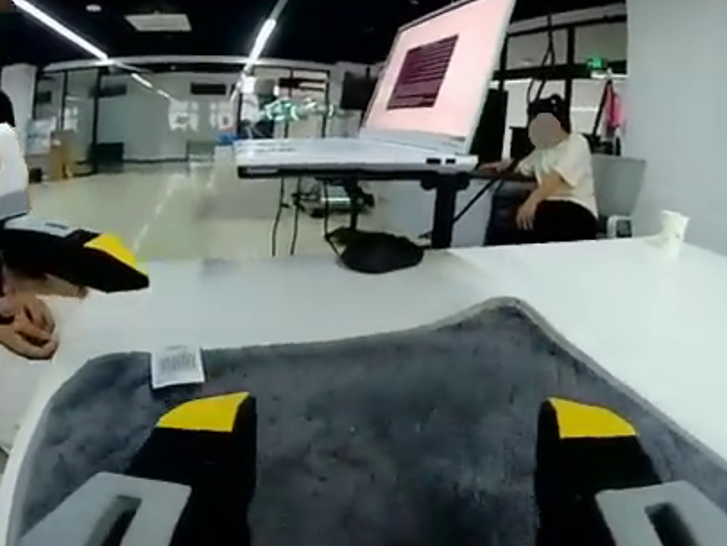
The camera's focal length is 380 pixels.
Identify the one closer to the camera: the point at 511,466 or the white label @ 176,366. point at 511,466
Find out if the point at 487,314 is farther than 10 cm from the camera
(yes/no) Yes.
The point at 255,45 or the point at 667,203: which one is farther away from the camera? point at 255,45
How distant is the point at 613,36 from the white label @ 176,366 (centimetres)? Digits only. 390
What depth does the camera see the point at 74,115 at (centimetres)? Digits only. 438
Tell me the distance from the camera to the point at 613,36. Give it in centimetres. Digits only. 239
From the camera, how far is the point at 301,8 (centimetres)? Digits only. 378
